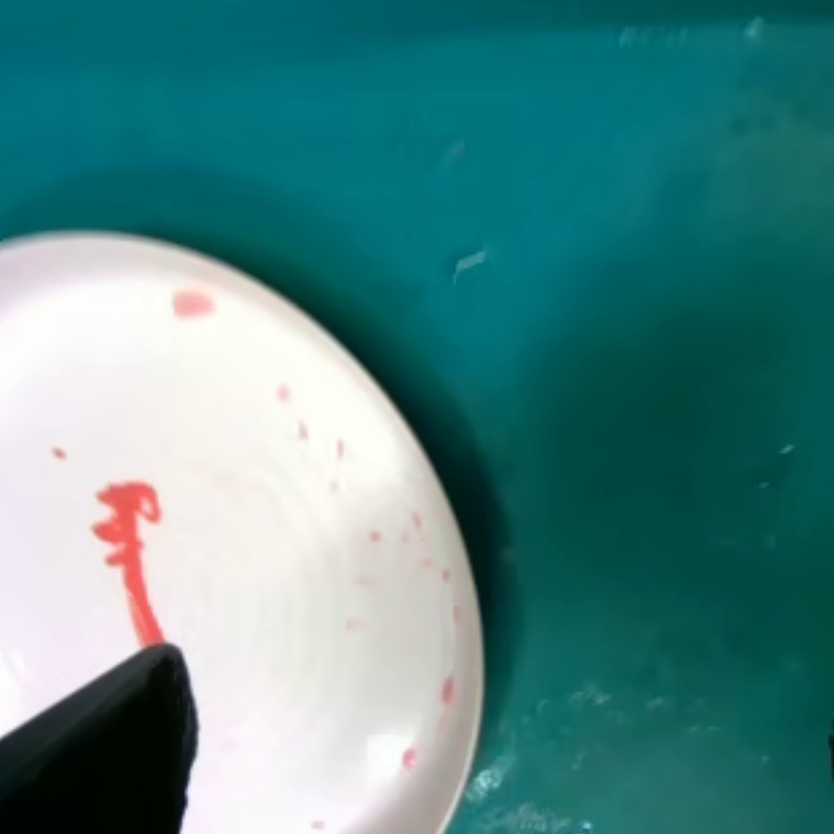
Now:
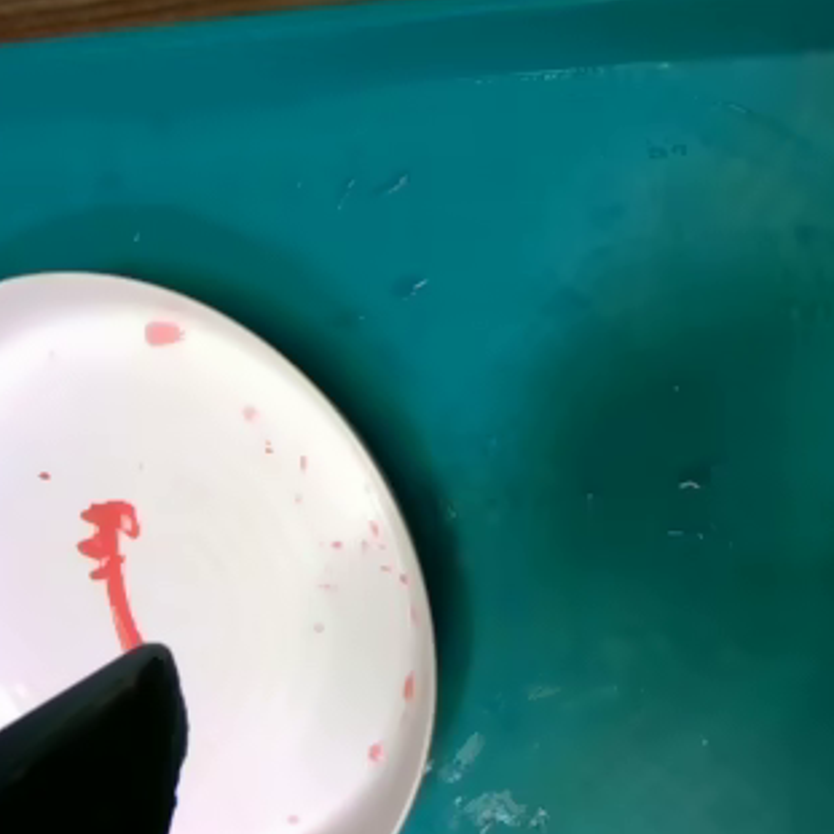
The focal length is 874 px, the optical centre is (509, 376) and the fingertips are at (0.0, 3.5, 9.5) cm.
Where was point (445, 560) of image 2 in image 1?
[496, 554]
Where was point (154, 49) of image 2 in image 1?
out of view
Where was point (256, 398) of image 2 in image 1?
[290, 377]
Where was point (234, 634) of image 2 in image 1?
[261, 628]
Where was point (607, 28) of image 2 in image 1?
out of view
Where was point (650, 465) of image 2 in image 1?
[714, 462]
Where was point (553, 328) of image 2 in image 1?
[615, 312]
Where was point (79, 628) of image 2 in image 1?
[93, 615]
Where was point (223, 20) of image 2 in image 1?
out of view
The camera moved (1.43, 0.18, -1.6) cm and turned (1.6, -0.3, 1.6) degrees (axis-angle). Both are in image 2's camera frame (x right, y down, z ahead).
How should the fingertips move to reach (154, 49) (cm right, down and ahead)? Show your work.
Same point in image 1: out of view, so can't triangulate
Estimated depth ≈ 21.3 cm
Right of the camera = (x - centre x) × depth / focal length = (154 - 509) × 21.3 / 874 = -8.7 cm
Down from the camera = (y - centre y) × depth / focal length = (49 - 376) × 21.3 / 874 = -8.0 cm
Offset = (right, down, depth) - fingertips = (-8.7, -8.0, 21.3) - (0.0, 3.5, 9.5) = (-8.7, -11.5, 11.8) cm
Is that point where the fingertips would close? no
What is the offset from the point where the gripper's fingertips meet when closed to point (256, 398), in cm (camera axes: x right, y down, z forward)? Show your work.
Same point in image 1: (290, 377)
Lens distortion: small
Corrected for the turn = (290, 377) rotated by (-1.6, 0.3, -1.6) degrees = (295, 407)
Parallax in x = 295 - 256 = 39 px
Pixels from centre = 295 - 509 = -214 px
Depth = (focal length × move right - pixels from centre × move ahead) / parallax = (874 × 1.43 - (-214) × (-1.6)) / 39 = (1249.82 - 342.4) / 39 = 907.42 / 39 = 23.3 cm
Right of the camera = (x - centre x) × depth / focal length = (256 - 509) × 23.3 / 874 = -6.7 cm
Down from the camera = (y - centre y) × depth / focal length = (398 - 376) × 23.3 / 874 = 0.6 cm
Offset = (right, down, depth) - fingertips = (-6.7, 0.6, 23.3) - (0.0, 3.5, 9.5) = (-6.7, -2.9, 13.8) cm
Is that point where the fingertips would close? no
